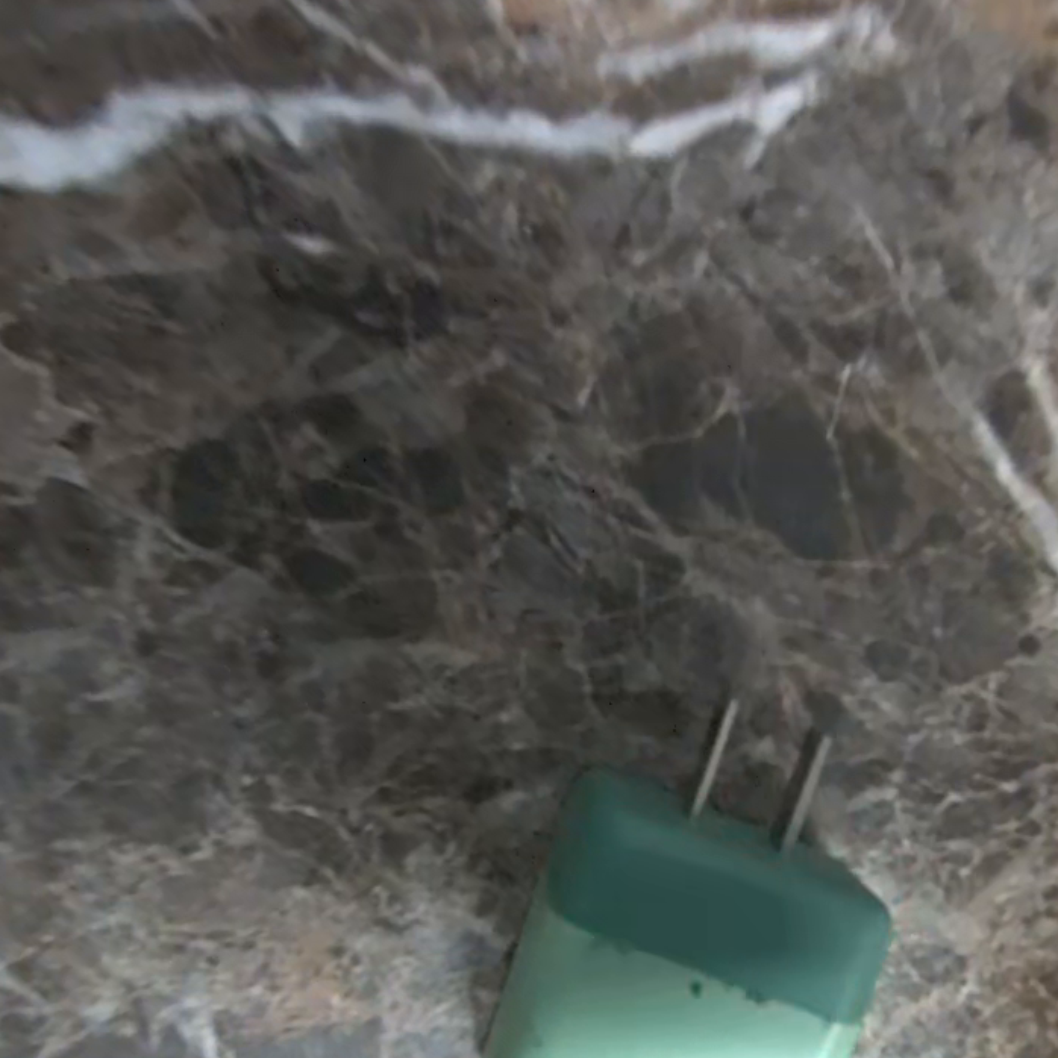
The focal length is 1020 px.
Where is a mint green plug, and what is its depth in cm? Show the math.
Pixel: (702, 945)
Endpoints: (524, 924), (860, 1034)
Size in the image = √((860 − 524)² + (1034 − 924)²) = 354 px
Actual size ≈ 4.2 cm
Depth = focal length × actual size / size in the image = 1020 × 4.2 / 354 = 12.1 cm
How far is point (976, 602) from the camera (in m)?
0.15
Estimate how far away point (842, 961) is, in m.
0.12
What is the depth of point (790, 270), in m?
0.14
